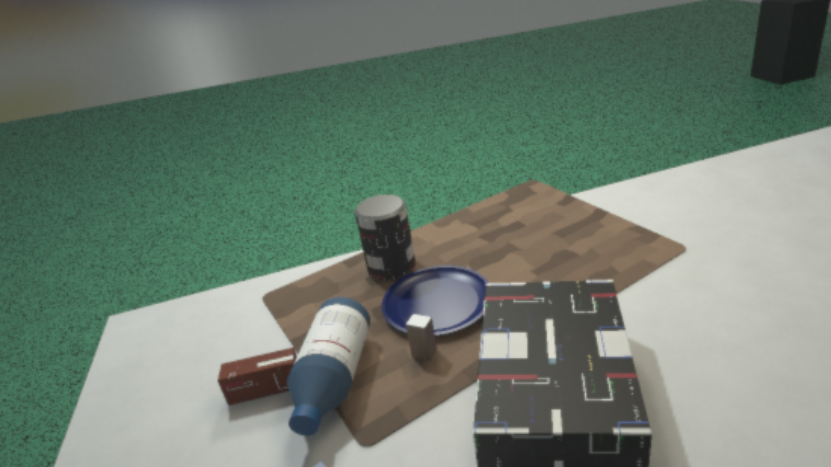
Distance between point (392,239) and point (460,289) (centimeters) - 11.9 cm
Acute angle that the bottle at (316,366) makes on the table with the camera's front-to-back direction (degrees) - 13 deg
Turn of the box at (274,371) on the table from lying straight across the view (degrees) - 9 deg
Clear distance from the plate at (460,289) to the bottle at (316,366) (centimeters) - 2.7 cm
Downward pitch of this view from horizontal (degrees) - 30 deg
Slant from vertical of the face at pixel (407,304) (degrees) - 89 deg
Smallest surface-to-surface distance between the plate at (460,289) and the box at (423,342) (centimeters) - 0.8 cm
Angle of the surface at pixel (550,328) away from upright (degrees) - 90 deg
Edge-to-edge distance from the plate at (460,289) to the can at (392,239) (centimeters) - 0.9 cm
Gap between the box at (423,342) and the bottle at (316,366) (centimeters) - 5.4 cm
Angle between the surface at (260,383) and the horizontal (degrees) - 90 deg
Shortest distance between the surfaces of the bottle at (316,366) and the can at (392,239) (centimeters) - 11.8 cm
